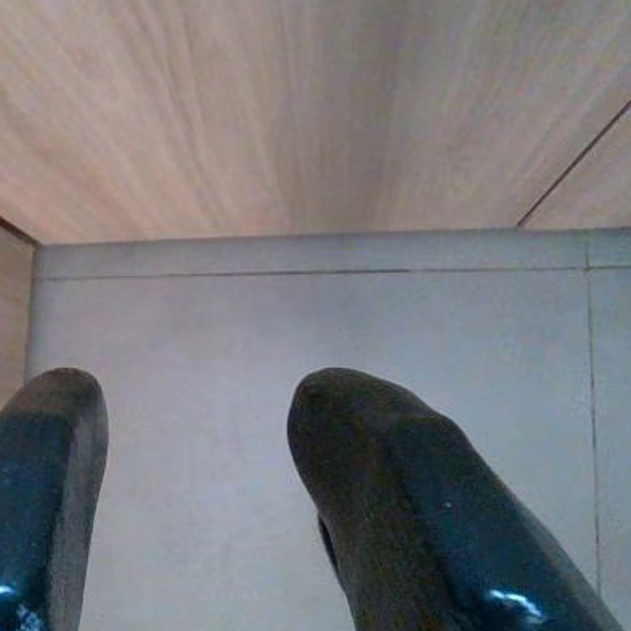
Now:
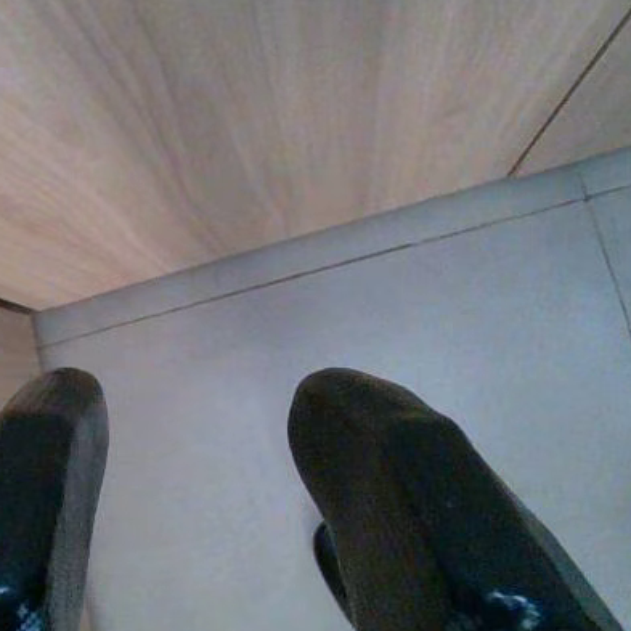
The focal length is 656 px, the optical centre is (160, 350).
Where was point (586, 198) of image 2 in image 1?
[587, 268]
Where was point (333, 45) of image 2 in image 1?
[352, 43]
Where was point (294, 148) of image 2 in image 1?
[306, 140]
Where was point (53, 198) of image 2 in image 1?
[67, 128]
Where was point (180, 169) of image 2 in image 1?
[192, 131]
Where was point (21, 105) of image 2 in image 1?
[46, 24]
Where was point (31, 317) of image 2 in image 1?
[34, 249]
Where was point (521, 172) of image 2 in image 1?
[530, 225]
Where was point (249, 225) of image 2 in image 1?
[255, 209]
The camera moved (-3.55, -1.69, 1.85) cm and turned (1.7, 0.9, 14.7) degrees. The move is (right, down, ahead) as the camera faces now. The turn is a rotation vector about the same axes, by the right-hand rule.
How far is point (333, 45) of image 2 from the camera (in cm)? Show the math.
In image 1: (352, 43)
Lens distortion: small
Without the rotation = (352, 43) rotated by (-1.7, -0.9, -14.7) degrees = (258, 31)
Shift in x = 258 - 333 = -75 px
Pixels from centre = 258 - 160 = 98 px
Depth = (focal length · move right - pixels from centre · move ahead) / shift = (656 · (-3.55) - 98 · 1.85) / (-75) = (-2328.8 - 181.3) / (-75) = -2510.1 / (-75) = 33.5 cm
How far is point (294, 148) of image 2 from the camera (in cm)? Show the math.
In image 1: (306, 140)
Lens distortion: small
Without the rotation = (306, 140) rotated by (-1.7, -0.9, -14.7) degrees = (239, 133)
Shift in x = 239 - 294 = -55 px
Pixels from centre = 239 - 160 = 79 px
Depth = (focal length · move right - pixels from centre · move ahead) / shift = (656 · (-3.55) - 79 · 1.85) / (-55) = (-2328.8 - 146.15) / (-55) = -2474.95 / (-55) = 45.0 cm
